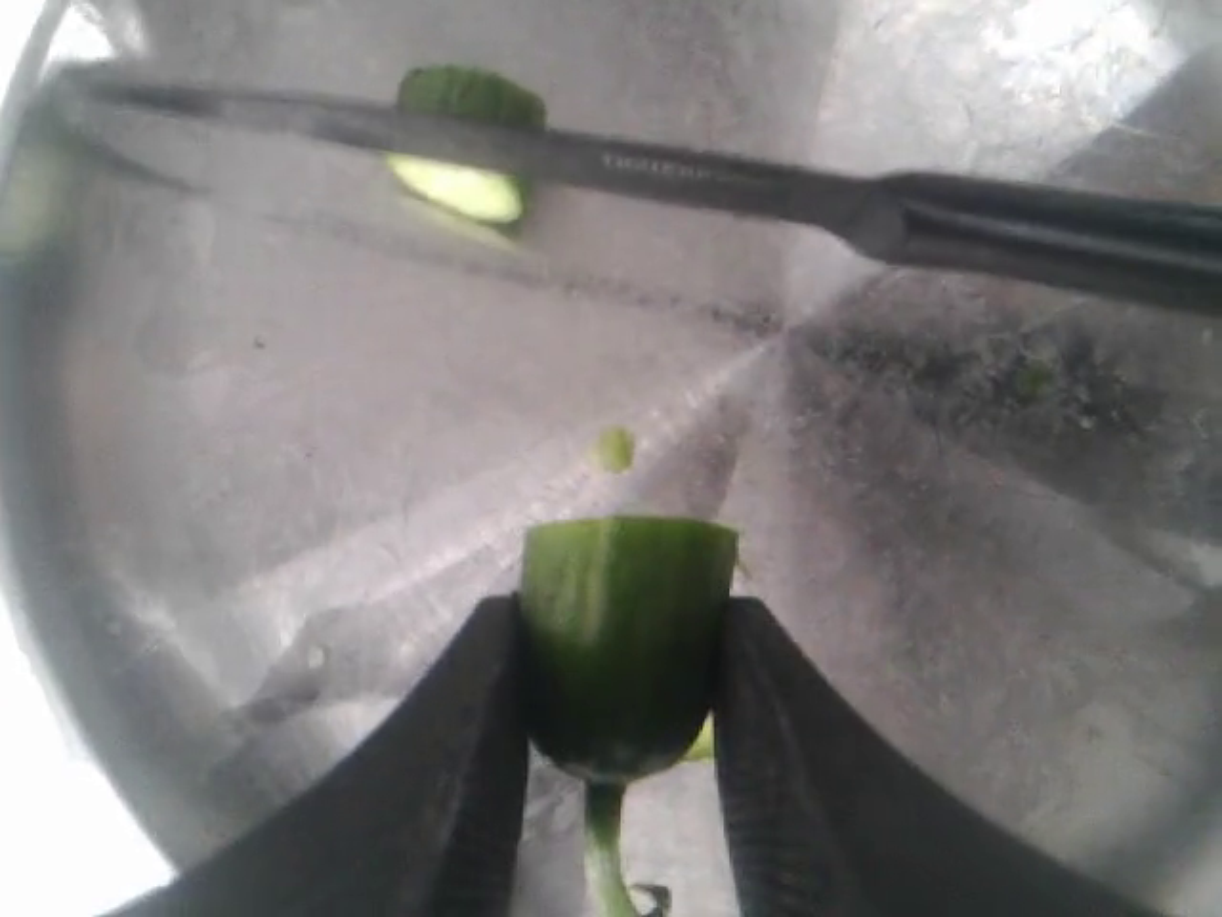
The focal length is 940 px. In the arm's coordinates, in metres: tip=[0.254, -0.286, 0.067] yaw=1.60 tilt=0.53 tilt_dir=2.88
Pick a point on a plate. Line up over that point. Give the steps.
Plate: at (287, 476)
Spot straight below the gripper: (620, 666)
Error right in the picture ≈ -0.047 m
Error up in the picture ≈ 0.025 m
Picture right, in the arm's axes = (cos(yaw), sin(yaw)) = (cos(1.60), sin(1.60)) = (-0.029, 1.000)
Picture up, in the arm's axes = (-sin(yaw), cos(yaw)) = (-1.000, -0.029)
Move = error right × picture right + error up × picture up = -0.047 × (-0.029, 1.000) + 0.025 × (-1.000, -0.029) = (-0.024, -0.048) m
Target = tip + move = (0.254, -0.286) + (-0.024, -0.048) = (0.230, -0.334) m
Length of the move = √((-0.024)² + (-0.048)²) = 0.054 m
Already lined up (within 0.02 m)? 0.054 ≥ 0.02, so no
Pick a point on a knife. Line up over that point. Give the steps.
Knife: at (726, 182)
Spot straight below the gripper: (620, 666)
Error right in the picture ≈ 0.023 m
Error up in the picture ≈ 0.076 m
Picture right, in the arm's axes = (cos(yaw), sin(yaw)) = (cos(1.60), sin(1.60)) = (-0.029, 1.000)
Picture up, in the arm's axes = (-sin(yaw), cos(yaw)) = (-1.000, -0.029)
Move = error right × picture right + error up × picture up = 0.023 × (-0.029, 1.000) + 0.076 × (-1.000, -0.029) = (-0.077, 0.021) m
Target = tip + move = (0.254, -0.286) + (-0.077, 0.021) = (0.177, -0.265) m
Length of the move = √((-0.077)² + 0.021²) = 0.080 m
Already lined up (within 0.02 m)? 0.080 ≥ 0.02, so no
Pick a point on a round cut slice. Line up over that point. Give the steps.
Round cut slice: at (466, 191)
Spot straight below the gripper: (620, 666)
Error right in the picture ≈ -0.021 m
Error up in the picture ≈ 0.069 m
Picture right, in the arm's axes = (cos(yaw), sin(yaw)) = (cos(1.60), sin(1.60)) = (-0.029, 1.000)
Picture up, in the arm's axes = (-sin(yaw), cos(yaw)) = (-1.000, -0.029)
Move = error right × picture right + error up × picture up = -0.021 × (-0.029, 1.000) + 0.069 × (-1.000, -0.029) = (-0.068, -0.023) m
Target = tip + move = (0.254, -0.286) + (-0.068, -0.023) = (0.186, -0.309) m
Length of the move = √((-0.068)² + (-0.023)²) = 0.072 m
Already lined up (within 0.02 m)? 0.072 ≥ 0.02, so no
